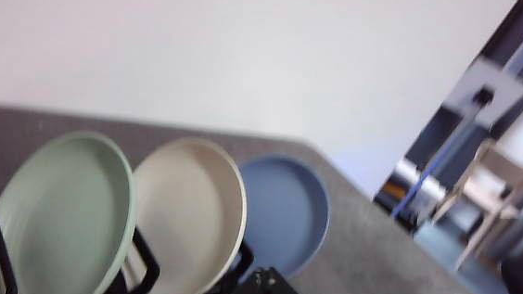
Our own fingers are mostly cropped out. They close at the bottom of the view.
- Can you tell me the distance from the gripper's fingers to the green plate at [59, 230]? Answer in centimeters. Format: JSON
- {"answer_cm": 36.5}
